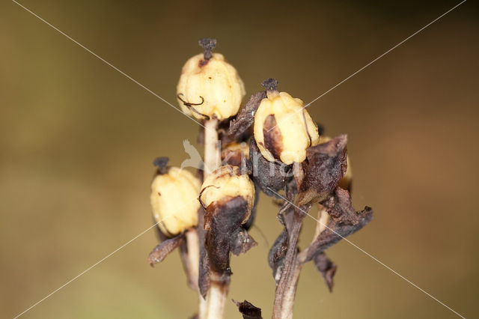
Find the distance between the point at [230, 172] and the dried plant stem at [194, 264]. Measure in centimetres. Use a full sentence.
Taking depth into account, the point at [230, 172] and the dried plant stem at [194, 264] are 1.6 cm apart.
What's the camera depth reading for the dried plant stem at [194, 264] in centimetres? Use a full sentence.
The camera depth at the dried plant stem at [194, 264] is 9.7 cm.
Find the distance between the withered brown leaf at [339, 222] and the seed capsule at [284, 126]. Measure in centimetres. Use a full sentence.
The distance separating the withered brown leaf at [339, 222] and the seed capsule at [284, 126] is roughly 1.4 cm.
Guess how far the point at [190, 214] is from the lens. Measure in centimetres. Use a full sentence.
The range from the camera to the point at [190, 214] is 9.4 cm.
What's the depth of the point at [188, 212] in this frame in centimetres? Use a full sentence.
The depth of the point at [188, 212] is 9.3 cm.
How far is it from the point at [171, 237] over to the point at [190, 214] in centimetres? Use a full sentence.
A straight line from the point at [171, 237] to the point at [190, 214] would be 0.5 cm long.
